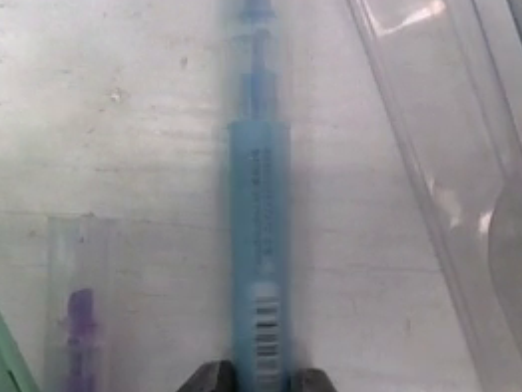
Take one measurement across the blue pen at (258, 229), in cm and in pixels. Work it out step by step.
True span ≈ 1.1 cm
Opposite edges: (232, 230), (288, 229)
Apparent span = √((288 − 232)² + (230 − 229)²) = 56 px
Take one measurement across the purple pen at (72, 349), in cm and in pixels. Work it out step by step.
True span ≈ 1.0 cm
Opposite edges: (47, 349), (104, 350)
Apparent span = √((104 − 47)² + (350 − 349)²) = 57 px
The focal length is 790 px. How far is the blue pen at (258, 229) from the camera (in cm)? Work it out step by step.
Distance = focal length × true span / apparent span = 790 × 1.1 / 56 = 15.5 cm
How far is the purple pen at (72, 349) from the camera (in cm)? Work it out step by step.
Distance = focal length × true span / apparent span = 790 × 1.0 / 57 = 13.9 cm
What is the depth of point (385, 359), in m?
0.153
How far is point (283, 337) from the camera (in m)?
0.149
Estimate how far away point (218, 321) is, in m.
0.150
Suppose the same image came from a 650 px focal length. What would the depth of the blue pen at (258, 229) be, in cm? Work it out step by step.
Distance = focal length × true span / apparent span = 650 × 1.1 / 56 = 12.8 cm
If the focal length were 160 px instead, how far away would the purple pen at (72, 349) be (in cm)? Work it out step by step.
Distance = focal length × true span / apparent span = 160 × 1.0 / 57 = 2.8 cm
